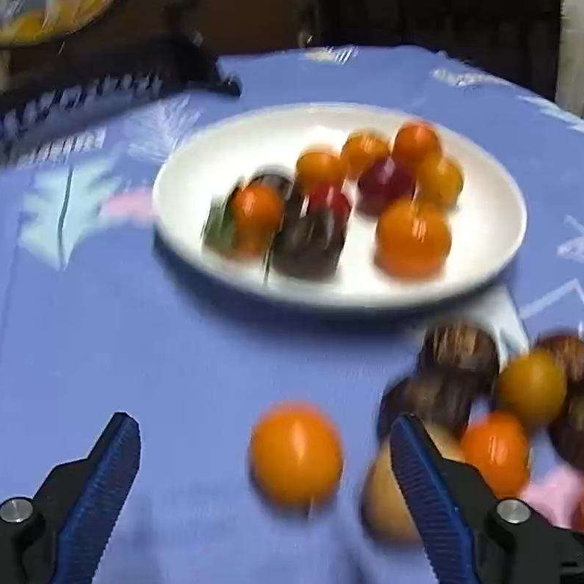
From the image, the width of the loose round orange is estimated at 3.6 centimetres.
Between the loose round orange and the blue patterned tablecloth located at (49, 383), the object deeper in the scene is the blue patterned tablecloth.
